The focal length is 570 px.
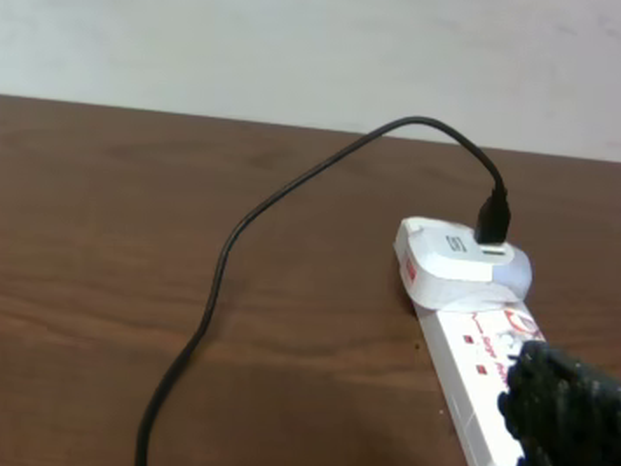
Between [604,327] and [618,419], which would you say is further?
[604,327]

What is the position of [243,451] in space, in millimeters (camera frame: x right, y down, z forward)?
(-34, 106, 280)

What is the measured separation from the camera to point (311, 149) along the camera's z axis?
576mm

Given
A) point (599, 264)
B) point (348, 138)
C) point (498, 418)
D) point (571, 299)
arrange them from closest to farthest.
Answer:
point (498, 418)
point (571, 299)
point (599, 264)
point (348, 138)

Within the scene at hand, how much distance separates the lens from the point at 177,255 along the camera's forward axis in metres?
0.396

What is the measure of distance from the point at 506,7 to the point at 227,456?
0.493 m

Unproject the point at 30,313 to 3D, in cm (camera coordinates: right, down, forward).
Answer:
(-16.9, 4.9, 32.2)

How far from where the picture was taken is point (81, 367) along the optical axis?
29.9 cm

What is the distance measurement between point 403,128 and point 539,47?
0.486ft

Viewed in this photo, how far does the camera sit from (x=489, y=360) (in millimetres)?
327

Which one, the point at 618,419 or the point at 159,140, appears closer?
the point at 618,419

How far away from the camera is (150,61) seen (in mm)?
571

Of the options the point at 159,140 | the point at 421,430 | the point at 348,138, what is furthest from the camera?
the point at 348,138

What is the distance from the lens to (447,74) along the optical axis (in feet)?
1.976

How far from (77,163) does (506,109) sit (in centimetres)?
44.1

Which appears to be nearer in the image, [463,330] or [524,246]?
[463,330]

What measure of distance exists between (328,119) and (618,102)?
29.2 centimetres

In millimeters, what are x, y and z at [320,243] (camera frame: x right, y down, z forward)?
(5, 7, 440)

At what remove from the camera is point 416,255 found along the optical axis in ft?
1.161

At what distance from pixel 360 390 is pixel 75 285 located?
0.186 m

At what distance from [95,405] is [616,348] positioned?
32.4 centimetres

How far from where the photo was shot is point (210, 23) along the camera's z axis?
55.4 centimetres

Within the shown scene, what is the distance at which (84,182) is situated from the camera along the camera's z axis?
45.5 cm
